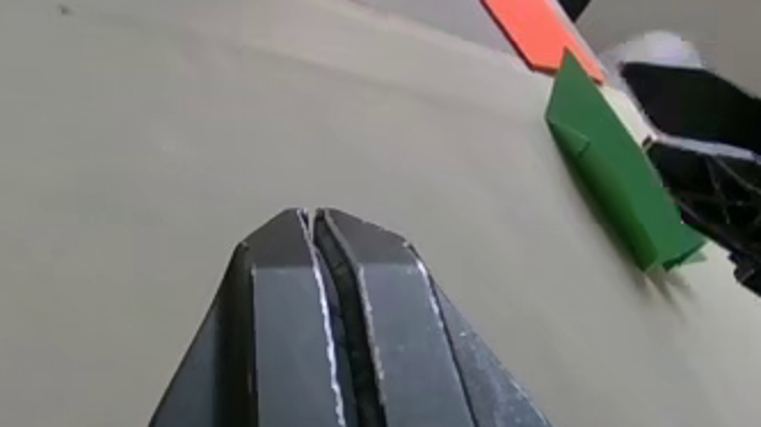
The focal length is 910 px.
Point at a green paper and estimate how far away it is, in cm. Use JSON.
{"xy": [615, 174], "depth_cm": 50.0}
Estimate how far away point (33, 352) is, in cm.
19.9
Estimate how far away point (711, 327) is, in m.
0.51
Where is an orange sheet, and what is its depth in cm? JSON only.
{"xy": [529, 17], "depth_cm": 65.4}
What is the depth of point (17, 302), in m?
0.20
